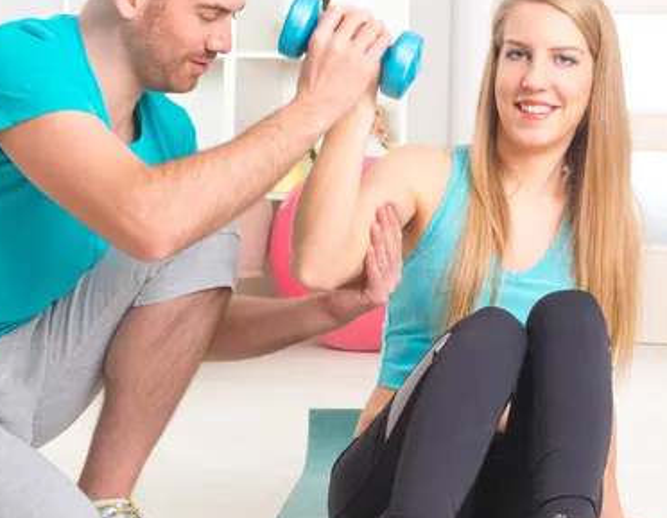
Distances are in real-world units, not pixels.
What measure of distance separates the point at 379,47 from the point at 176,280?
0.49 m

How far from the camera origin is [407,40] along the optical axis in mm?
1676

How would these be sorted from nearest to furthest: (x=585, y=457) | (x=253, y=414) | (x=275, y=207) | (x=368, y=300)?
(x=585, y=457) → (x=368, y=300) → (x=253, y=414) → (x=275, y=207)

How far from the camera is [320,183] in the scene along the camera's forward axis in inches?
67.9

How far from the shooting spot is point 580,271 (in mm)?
1948

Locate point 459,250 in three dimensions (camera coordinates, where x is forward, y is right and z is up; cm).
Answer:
(192, 17, 1)

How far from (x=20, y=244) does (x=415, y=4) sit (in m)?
3.52

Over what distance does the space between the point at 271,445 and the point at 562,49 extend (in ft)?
4.33

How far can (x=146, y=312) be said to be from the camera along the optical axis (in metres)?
1.92

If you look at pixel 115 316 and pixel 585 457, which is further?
pixel 115 316

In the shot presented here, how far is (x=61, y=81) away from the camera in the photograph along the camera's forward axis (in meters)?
1.61

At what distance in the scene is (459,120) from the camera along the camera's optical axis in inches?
215

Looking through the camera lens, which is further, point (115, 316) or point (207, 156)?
point (115, 316)

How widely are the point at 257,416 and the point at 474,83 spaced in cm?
242

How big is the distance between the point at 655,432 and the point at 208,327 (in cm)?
163

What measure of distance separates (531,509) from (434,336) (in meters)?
0.43

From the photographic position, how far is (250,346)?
6.72 ft

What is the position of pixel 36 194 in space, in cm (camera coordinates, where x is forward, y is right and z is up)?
(177, -37, 8)

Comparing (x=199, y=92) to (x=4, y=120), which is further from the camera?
(x=199, y=92)

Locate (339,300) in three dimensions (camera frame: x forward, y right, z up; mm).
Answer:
(1875, 8, -55)

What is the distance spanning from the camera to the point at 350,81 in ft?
5.40

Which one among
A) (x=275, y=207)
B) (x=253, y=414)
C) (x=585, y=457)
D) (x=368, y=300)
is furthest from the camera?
(x=275, y=207)

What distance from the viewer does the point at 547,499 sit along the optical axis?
151cm
